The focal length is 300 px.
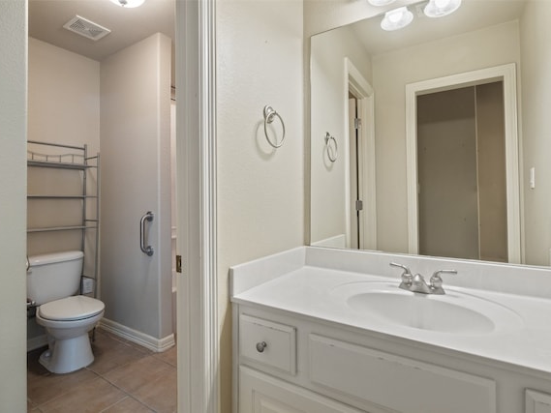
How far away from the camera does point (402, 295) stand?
109cm

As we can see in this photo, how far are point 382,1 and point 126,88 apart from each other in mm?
2050

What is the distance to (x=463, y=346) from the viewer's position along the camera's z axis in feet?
2.22

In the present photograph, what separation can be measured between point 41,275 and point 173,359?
1120 millimetres

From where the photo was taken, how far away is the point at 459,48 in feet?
3.96

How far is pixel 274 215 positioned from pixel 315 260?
1.16 feet

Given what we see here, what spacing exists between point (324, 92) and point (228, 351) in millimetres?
1262

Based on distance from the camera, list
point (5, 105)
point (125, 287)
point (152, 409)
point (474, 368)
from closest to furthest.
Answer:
point (474, 368), point (5, 105), point (152, 409), point (125, 287)

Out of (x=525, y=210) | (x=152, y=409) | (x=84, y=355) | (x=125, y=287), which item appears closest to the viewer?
(x=525, y=210)

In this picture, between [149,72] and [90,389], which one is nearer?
[90,389]

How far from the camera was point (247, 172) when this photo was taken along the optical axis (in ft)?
3.72

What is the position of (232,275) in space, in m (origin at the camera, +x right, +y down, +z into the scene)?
(-0.15, 0.24, 1.05)

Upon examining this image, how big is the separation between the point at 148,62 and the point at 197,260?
6.45 ft

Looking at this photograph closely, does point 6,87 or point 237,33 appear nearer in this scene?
point 6,87

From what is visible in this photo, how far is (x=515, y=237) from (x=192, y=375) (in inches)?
49.7

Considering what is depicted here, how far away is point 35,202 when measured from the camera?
2.31 metres

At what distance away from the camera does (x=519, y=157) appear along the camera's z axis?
1099mm

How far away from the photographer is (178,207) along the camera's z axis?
1.03 metres

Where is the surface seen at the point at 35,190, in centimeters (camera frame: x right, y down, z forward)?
(-183, -13, 231)

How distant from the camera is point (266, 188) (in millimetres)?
1240

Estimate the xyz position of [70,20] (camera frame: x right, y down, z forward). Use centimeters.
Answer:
(-139, -126, 205)

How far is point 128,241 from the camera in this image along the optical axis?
243 cm

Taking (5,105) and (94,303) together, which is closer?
(5,105)
